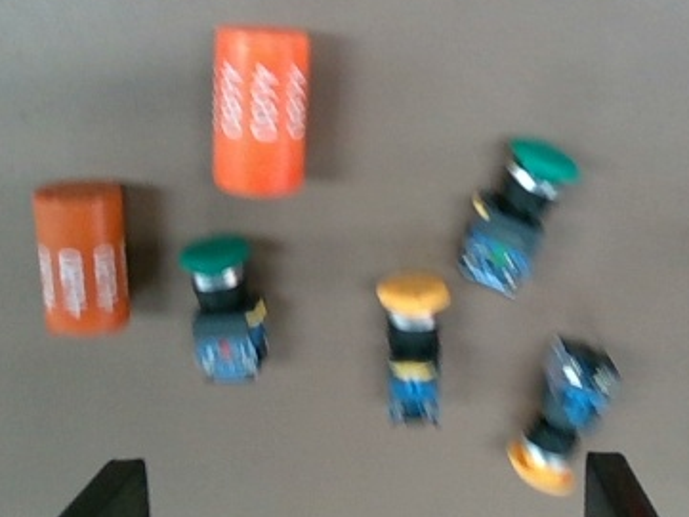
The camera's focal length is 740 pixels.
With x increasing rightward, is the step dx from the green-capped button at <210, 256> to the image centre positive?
yes
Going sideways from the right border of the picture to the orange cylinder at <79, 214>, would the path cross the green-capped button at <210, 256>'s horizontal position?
yes
